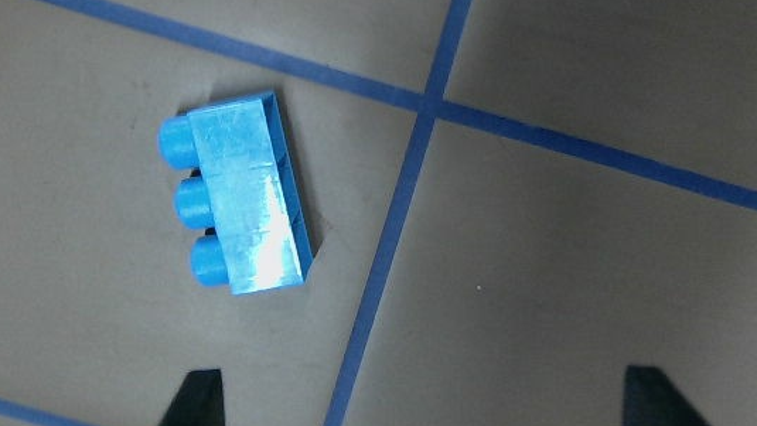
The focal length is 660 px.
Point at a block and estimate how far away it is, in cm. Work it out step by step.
Location: (241, 194)
Opposite edges: (213, 105), (257, 291)
Span in pixels = sqrt((257 - 213)**2 + (291 - 105)**2) = 191 px
Physical span ~ 9.5 cm
Distance from the camera = focal length * physical span / span in pixels = 660 * 9.5 / 191 = 32.8 cm
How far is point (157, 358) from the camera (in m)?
0.370
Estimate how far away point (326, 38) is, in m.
0.332
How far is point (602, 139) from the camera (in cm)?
33.9
